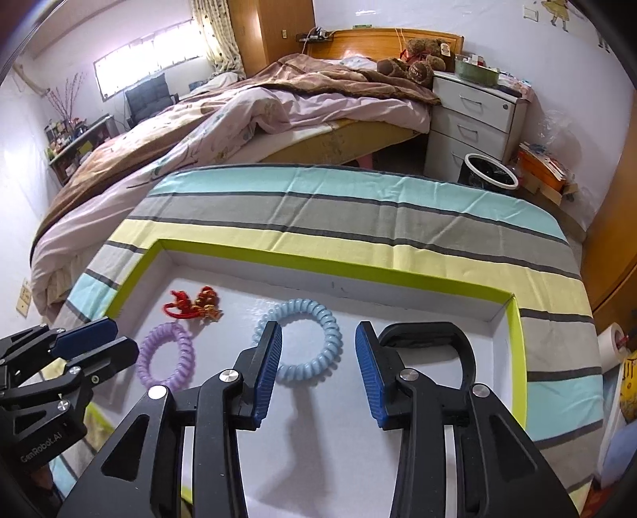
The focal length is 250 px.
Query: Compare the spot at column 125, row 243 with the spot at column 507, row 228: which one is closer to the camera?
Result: the spot at column 507, row 228
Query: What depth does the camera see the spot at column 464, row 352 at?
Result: 0.121 meters
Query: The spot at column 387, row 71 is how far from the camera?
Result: 0.889 meters
